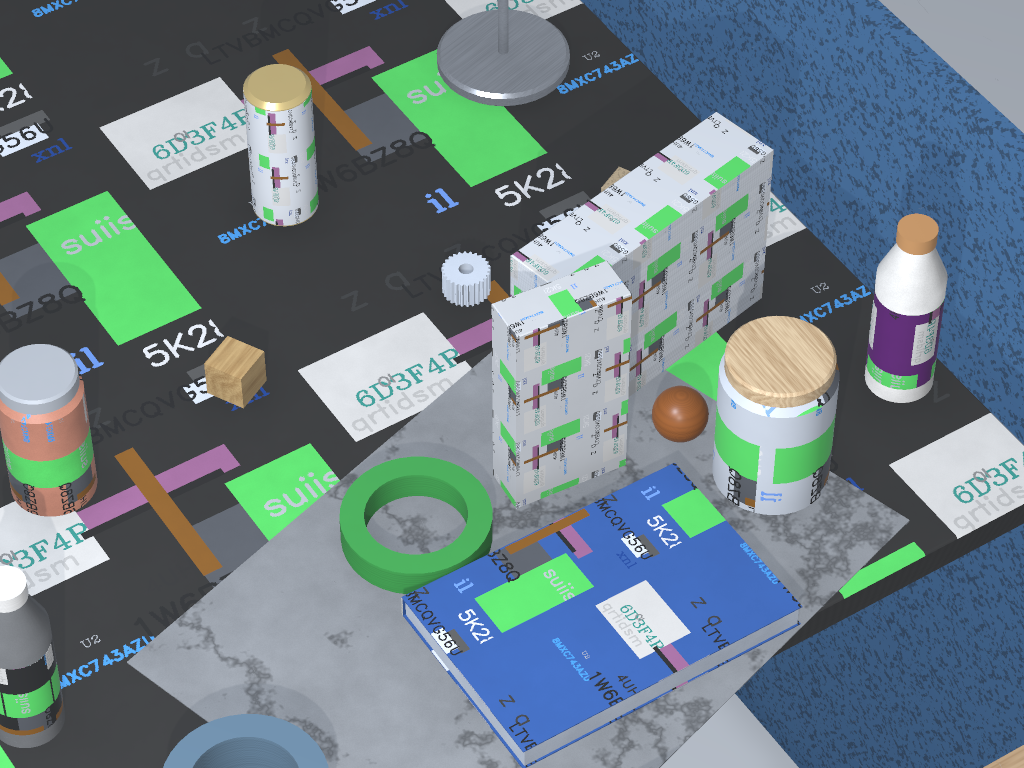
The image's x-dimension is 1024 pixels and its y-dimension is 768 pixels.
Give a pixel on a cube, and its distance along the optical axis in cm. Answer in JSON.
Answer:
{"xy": [235, 372], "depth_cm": 248.9}

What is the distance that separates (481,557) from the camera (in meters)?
2.397

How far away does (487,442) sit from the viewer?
8.149 ft

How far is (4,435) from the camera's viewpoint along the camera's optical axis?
238.3 centimetres

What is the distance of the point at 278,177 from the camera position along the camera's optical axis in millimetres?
2595

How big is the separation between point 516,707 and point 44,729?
1.076 feet

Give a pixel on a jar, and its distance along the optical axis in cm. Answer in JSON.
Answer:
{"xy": [775, 415], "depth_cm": 234.8}

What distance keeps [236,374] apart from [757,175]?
42.0 centimetres

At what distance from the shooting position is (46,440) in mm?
2367

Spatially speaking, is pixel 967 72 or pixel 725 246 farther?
pixel 967 72

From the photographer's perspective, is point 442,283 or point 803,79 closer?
point 442,283

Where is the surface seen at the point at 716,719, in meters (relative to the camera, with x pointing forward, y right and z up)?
(3.415, 0.212, -0.348)

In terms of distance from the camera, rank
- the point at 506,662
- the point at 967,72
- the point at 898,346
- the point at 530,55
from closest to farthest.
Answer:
the point at 506,662
the point at 898,346
the point at 530,55
the point at 967,72

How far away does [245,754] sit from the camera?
2256mm

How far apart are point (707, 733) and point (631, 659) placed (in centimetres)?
110.3

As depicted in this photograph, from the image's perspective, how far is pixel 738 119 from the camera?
290.2 cm

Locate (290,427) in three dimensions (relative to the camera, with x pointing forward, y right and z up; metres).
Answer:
(2.496, -0.168, -0.033)

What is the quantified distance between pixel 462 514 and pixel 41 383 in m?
0.325

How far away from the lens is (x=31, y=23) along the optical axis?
2.805 m
